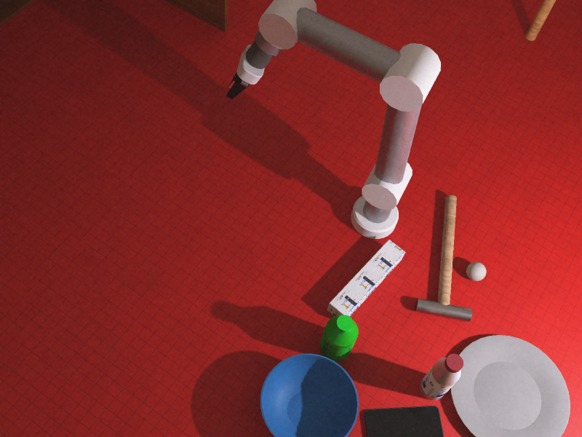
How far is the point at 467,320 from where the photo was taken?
1.37 metres

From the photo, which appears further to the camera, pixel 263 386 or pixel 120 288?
pixel 120 288

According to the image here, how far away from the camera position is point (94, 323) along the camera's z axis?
4.317 feet

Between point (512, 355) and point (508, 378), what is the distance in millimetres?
48

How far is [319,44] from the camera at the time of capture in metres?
1.16

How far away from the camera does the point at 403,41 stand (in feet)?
5.81

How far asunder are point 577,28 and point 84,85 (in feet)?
4.27

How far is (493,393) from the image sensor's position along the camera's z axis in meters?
1.31

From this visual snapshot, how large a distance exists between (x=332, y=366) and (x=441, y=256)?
13.94 inches

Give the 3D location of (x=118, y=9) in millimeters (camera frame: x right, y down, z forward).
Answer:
(-440, -533, 1745)

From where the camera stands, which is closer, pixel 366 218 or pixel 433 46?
pixel 366 218

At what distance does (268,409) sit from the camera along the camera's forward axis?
1231 mm

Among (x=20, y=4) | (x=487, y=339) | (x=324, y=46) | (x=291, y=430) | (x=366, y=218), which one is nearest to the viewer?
(x=324, y=46)

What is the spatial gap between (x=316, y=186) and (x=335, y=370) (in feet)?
1.43

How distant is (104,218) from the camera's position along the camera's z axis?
56.46 inches

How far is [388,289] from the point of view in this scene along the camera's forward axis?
1405 millimetres

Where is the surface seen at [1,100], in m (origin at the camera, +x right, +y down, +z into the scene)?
(-0.663, -0.271, 1.567)
